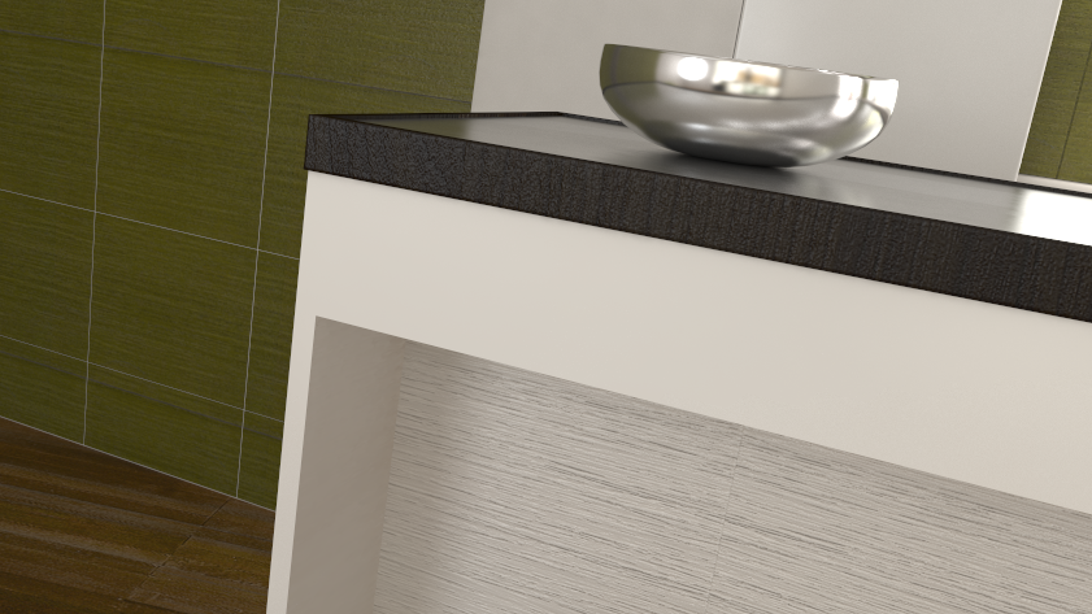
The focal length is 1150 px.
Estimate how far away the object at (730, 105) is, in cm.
125.0
